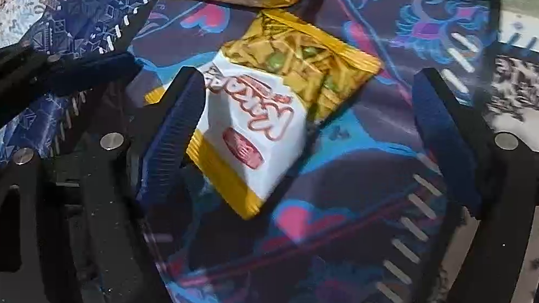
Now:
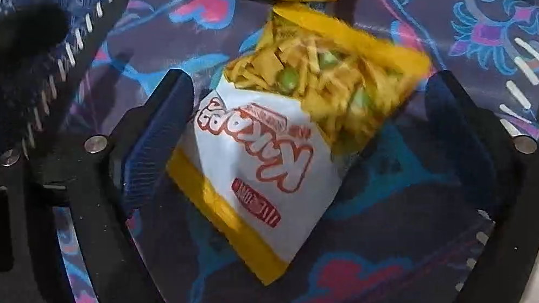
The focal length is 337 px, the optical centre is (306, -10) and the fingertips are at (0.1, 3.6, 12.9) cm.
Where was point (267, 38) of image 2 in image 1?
[257, 32]
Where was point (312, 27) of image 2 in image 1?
[293, 26]
